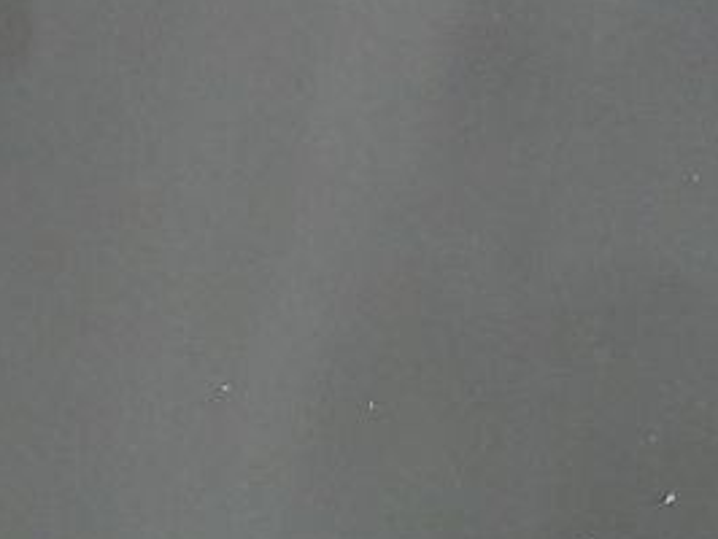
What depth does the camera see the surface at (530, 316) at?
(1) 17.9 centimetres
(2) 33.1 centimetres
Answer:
2
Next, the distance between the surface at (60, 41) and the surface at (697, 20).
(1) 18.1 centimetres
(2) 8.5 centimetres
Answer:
1
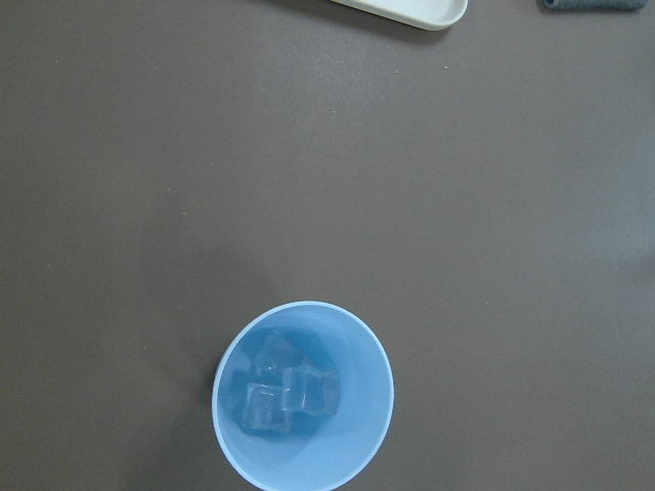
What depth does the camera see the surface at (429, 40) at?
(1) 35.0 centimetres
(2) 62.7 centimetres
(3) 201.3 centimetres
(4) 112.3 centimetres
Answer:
1
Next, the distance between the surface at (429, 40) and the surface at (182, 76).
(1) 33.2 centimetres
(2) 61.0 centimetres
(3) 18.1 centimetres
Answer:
3
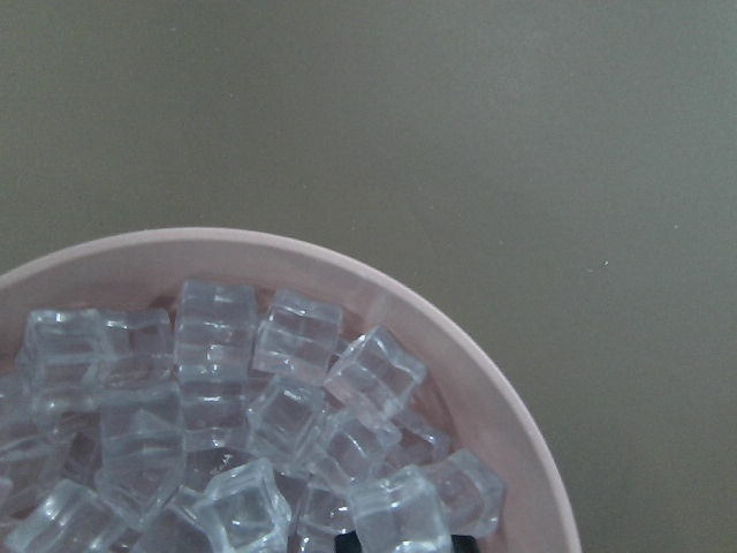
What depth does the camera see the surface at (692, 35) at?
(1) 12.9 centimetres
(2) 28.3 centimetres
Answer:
2
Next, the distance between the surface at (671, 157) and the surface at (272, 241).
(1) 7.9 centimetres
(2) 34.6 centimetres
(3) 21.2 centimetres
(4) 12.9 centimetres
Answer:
3
